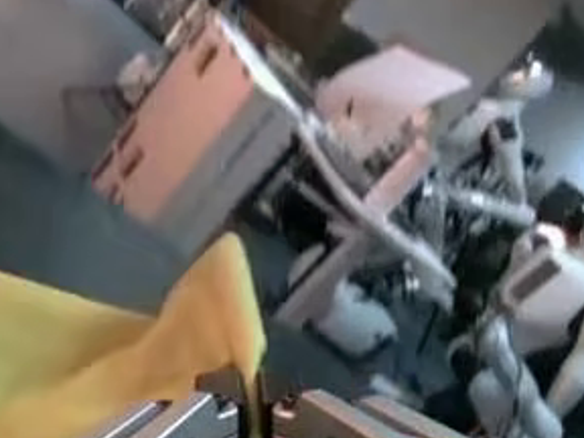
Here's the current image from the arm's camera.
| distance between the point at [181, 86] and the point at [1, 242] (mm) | 1155 |
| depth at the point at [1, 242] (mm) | 377 |
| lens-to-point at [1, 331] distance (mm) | 307 |
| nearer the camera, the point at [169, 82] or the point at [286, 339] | point at [286, 339] |
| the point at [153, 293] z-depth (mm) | 456 |
